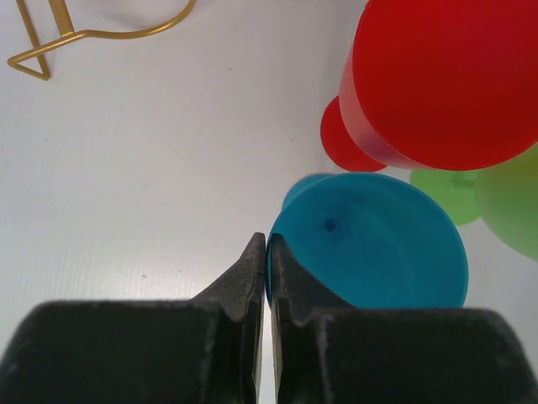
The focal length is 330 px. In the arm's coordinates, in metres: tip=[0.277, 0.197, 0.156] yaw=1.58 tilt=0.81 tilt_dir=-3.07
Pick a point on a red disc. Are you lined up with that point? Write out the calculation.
Red disc: at (342, 151)
Spot straight below the gripper: (279, 205)
Error right in the image ≈ 0.056 m
Error up in the image ≈ 0.049 m
Image right, in the arm's axes = (cos(yaw), sin(yaw)) = (cos(1.58), sin(1.58)) = (-0.009, 1.000)
Image up, in the arm's axes = (-sin(yaw), cos(yaw)) = (-1.000, -0.009)
Move = error right × image right + error up × image up = 0.056 × (-0.009, 1.000) + 0.049 × (-1.000, -0.009) = (-0.050, 0.056) m
New position = tip + move = (0.277, 0.197) + (-0.050, 0.056) = (0.227, 0.253) m
Distance to move = √((-0.050)² + 0.056²) = 0.075 m
Lined up (within 0.02 m)? 0.075 ≥ 0.02, so no
